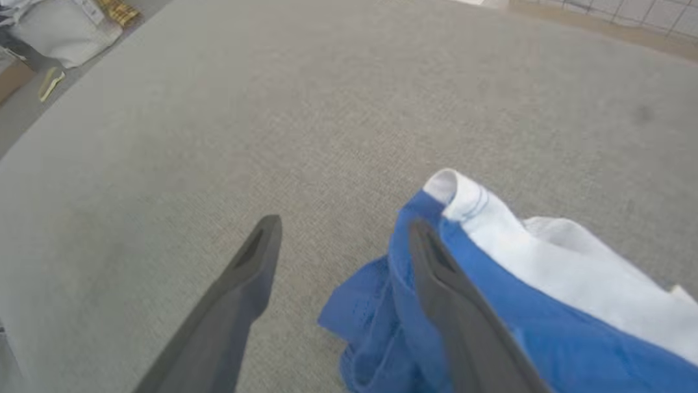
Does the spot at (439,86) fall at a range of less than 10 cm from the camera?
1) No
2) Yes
1) No

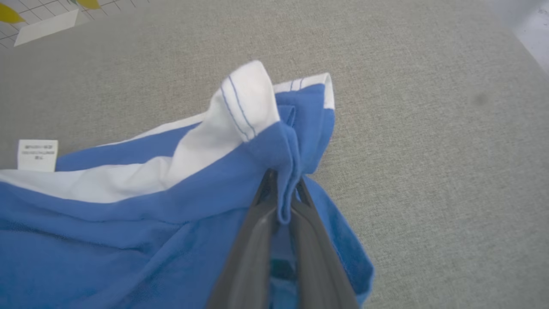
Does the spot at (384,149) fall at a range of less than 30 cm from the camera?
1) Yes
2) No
1) Yes

